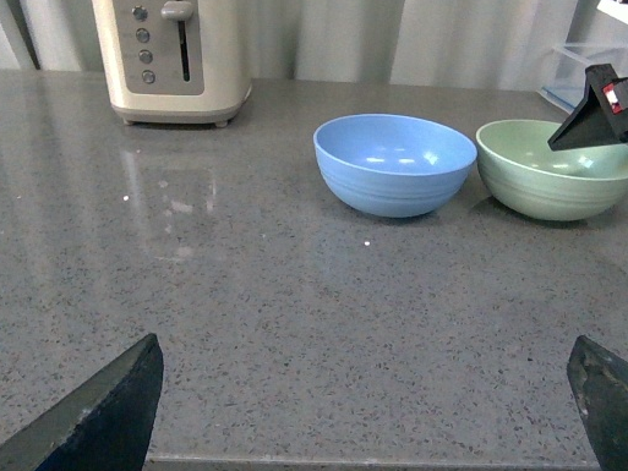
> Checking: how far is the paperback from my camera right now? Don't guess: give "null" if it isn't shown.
null
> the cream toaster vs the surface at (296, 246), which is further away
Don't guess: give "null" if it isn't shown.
The cream toaster.
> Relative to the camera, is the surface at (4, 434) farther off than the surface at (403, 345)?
No.
